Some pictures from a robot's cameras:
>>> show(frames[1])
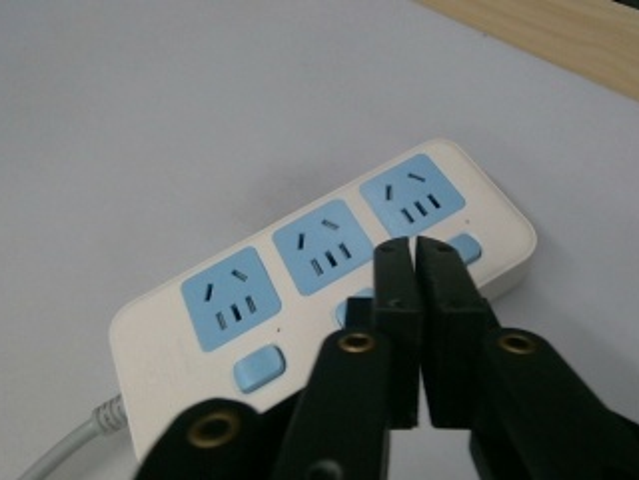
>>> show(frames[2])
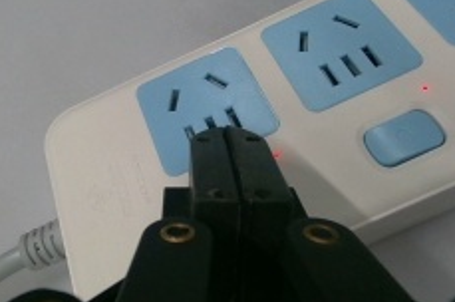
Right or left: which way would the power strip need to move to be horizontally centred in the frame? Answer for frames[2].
left
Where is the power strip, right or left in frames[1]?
left
